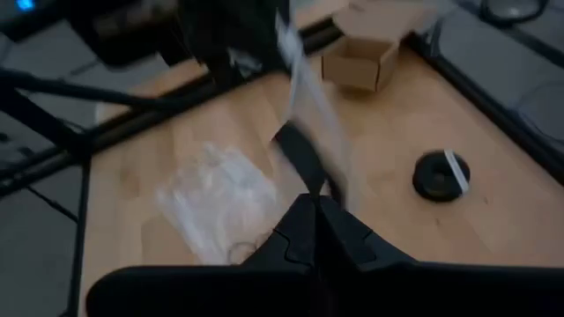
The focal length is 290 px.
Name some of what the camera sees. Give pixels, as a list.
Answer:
- small cardboard box [361, 60]

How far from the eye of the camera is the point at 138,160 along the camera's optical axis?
0.59 meters

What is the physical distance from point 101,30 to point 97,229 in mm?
485

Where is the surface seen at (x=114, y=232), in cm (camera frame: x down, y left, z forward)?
(13.1, 30.8, 51.2)

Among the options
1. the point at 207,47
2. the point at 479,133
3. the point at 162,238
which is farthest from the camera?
the point at 162,238

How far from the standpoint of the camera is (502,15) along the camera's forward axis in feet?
4.91

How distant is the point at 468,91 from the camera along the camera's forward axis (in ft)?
1.52

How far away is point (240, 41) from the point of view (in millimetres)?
167

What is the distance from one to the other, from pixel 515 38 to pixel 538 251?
152.8 cm

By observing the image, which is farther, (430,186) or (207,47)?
(430,186)

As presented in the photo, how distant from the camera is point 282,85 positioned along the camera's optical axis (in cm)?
60.1

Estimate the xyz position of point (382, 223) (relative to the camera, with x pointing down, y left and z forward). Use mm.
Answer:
(90, -137, 401)

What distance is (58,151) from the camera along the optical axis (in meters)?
0.64

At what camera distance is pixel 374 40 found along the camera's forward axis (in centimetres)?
52.5

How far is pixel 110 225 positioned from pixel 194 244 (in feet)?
0.62

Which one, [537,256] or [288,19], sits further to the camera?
[537,256]

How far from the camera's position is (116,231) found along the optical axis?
1.677ft

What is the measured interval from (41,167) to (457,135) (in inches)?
33.39
